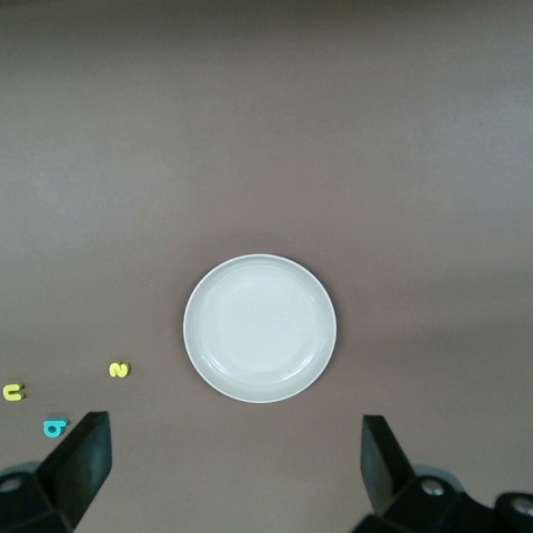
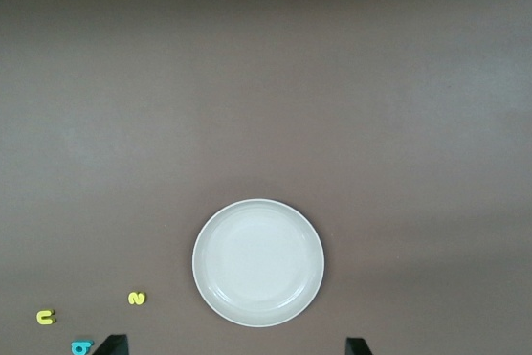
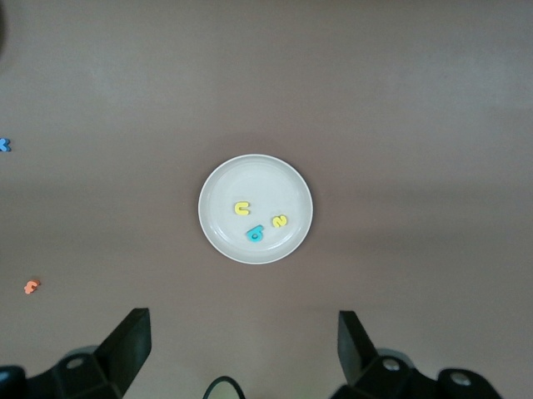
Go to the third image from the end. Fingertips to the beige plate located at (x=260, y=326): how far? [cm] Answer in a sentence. The gap from the gripper tips to the beige plate located at (x=260, y=326) is around 41.3cm.
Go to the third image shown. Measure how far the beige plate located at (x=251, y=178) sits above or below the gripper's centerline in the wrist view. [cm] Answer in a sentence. In the wrist camera image, the vertical offset of the beige plate located at (x=251, y=178) from the gripper's pointing line is 5.2cm up.
